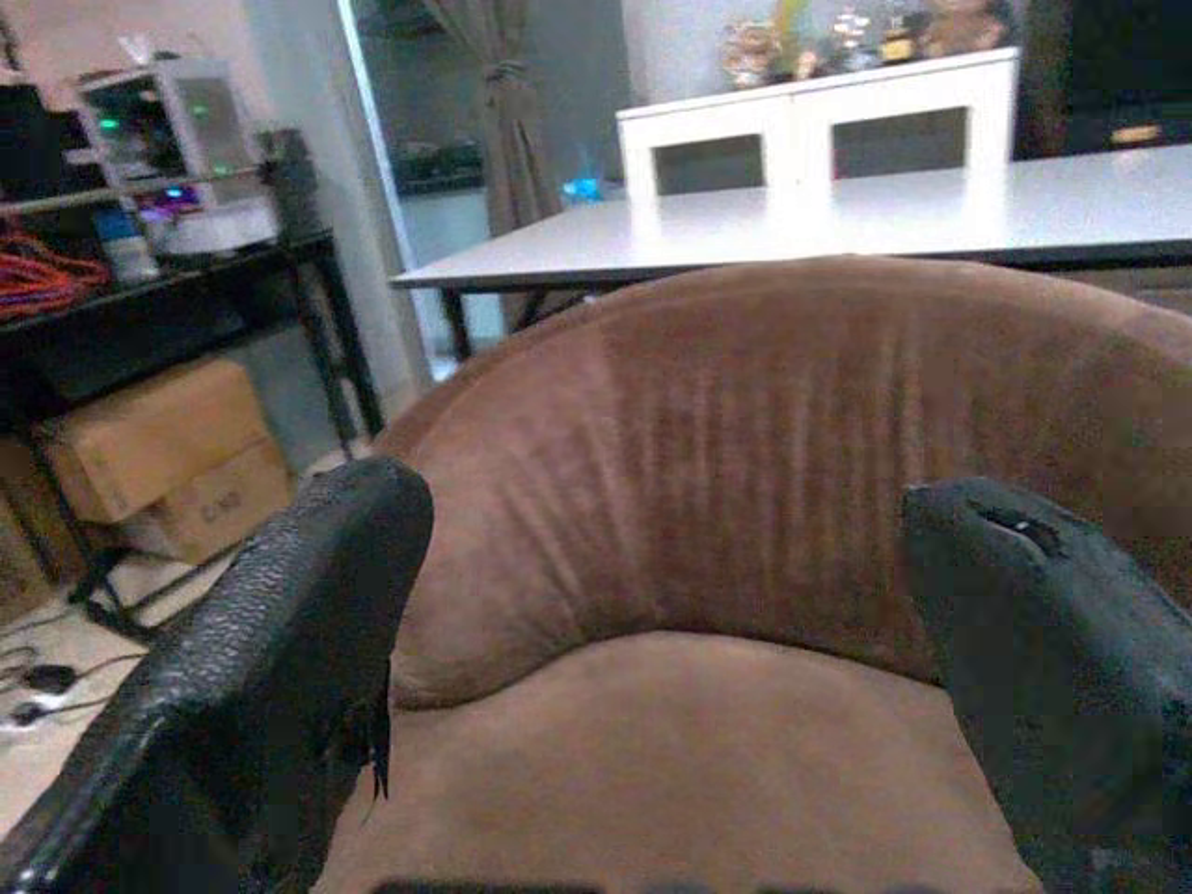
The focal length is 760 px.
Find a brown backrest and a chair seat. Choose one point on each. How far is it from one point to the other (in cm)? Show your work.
Brown backrest: at (690, 455), depth ≈ 77.1 cm
Chair seat: at (721, 762), depth ≈ 63.1 cm
Offset in the image plane ≈ 25.6 cm
Depth offset = 77.1 − 63.1 = 14.0 cm
Total distance = √(offset in the image plane² + depth offset²) = √(25.6² + 14.0²) = 29.2 cm
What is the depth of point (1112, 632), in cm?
6.3
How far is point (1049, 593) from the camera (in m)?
0.069
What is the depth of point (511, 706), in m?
0.744
